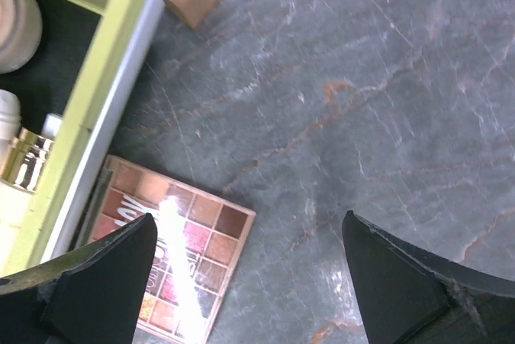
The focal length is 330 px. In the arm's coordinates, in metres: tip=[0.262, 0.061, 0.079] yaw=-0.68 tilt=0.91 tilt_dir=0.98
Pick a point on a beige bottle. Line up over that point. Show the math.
Beige bottle: at (12, 191)
Spot straight below the gripper: (262, 211)
Offset right in the image ≈ -0.134 m
Offset up in the image ≈ 0.013 m
Image right, in the arm's axes = (cos(yaw), sin(yaw)) = (cos(-0.68), sin(-0.68)) = (0.778, -0.629)
Image up, in the arm's axes = (-sin(yaw), cos(yaw)) = (0.629, 0.778)
Move = offset right * image right + offset up * image up = -0.134 * (0.778, -0.629) + 0.013 * (0.629, 0.778) = (-0.096, 0.094) m
Goal = tip + move = (0.262, 0.061) + (-0.096, 0.094) = (0.166, 0.155) m
Distance to move = sqrt((-0.096)^2 + 0.094^2) = 0.134 m
Lined up already (within 0.02 m)? 0.134 >= 0.02, so no
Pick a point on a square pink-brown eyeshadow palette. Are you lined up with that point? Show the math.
Square pink-brown eyeshadow palette: at (203, 222)
Spot straight below the gripper: (262, 211)
Offset right in the image ≈ -0.038 m
Offset up in the image ≈ -0.007 m
Image right, in the arm's axes = (cos(yaw), sin(yaw)) = (cos(-0.68), sin(-0.68)) = (0.778, -0.629)
Image up, in the arm's axes = (-sin(yaw), cos(yaw)) = (0.629, 0.778)
Move = offset right * image right + offset up * image up = -0.038 * (0.778, -0.629) + (-0.007) * (0.629, 0.778) = (-0.034, 0.018) m
Goal = tip + move = (0.262, 0.061) + (-0.034, 0.018) = (0.228, 0.079) m
Distance to move = sqrt((-0.034)^2 + 0.018^2) = 0.038 m
Lined up (within 0.02 m)? 0.038 >= 0.02, so no
